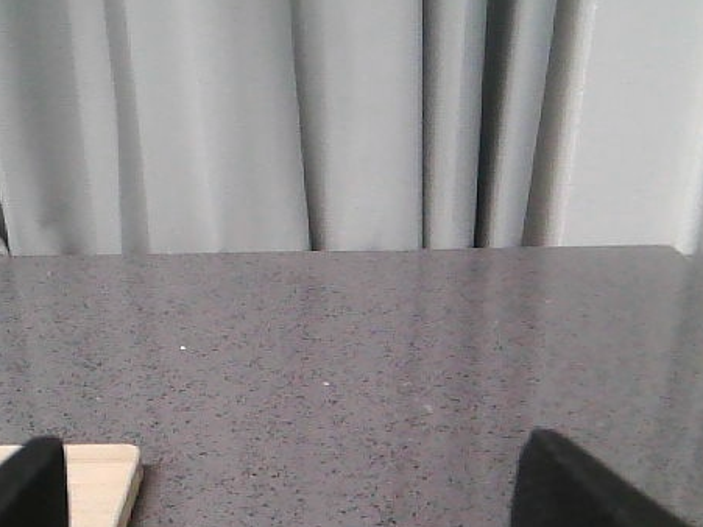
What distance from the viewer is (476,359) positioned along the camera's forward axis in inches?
21.97

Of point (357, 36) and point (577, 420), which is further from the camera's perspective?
point (357, 36)

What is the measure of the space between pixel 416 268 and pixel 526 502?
23.65 inches

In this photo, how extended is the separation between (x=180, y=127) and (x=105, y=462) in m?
0.39

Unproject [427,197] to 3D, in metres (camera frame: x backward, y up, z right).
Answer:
(-0.743, 0.064, 0.073)

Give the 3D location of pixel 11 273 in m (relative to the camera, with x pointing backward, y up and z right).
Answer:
(-0.687, -0.009, -0.313)

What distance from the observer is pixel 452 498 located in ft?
1.37

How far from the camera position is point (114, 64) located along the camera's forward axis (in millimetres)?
700

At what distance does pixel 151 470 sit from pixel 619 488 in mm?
376

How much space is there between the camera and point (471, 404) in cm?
50.3

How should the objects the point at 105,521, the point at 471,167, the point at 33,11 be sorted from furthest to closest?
the point at 471,167, the point at 33,11, the point at 105,521

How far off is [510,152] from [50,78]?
0.43 m

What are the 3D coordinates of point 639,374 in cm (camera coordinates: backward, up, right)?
(-54.4, -7.7, 19.9)

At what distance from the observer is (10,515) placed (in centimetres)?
8.9

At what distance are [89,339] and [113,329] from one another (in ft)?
0.07

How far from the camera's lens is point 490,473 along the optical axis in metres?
0.44

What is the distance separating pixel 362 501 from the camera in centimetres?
41.2

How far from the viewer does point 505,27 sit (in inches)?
27.19

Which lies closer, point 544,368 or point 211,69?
point 544,368

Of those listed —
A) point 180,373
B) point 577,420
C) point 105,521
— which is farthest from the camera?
point 180,373

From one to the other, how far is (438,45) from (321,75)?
0.11 meters

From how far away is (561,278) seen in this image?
2.275 ft
